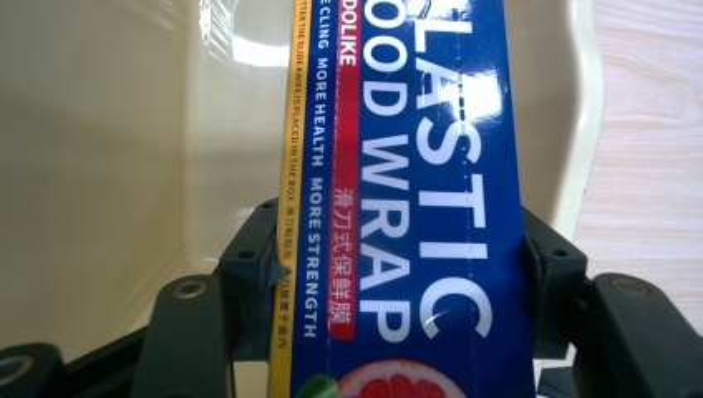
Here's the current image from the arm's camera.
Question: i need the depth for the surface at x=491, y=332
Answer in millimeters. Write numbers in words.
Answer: Seventy-six millimetres

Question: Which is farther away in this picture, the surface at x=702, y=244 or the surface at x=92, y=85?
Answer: The surface at x=702, y=244

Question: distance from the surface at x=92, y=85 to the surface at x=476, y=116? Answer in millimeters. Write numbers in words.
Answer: One hundred twenty-seven millimetres

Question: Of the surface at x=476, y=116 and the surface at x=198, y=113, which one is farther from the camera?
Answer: The surface at x=198, y=113

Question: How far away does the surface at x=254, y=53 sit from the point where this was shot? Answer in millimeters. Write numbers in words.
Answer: Two hundred nineteen millimetres

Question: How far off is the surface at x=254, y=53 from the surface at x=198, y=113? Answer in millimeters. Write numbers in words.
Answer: Fifty millimetres

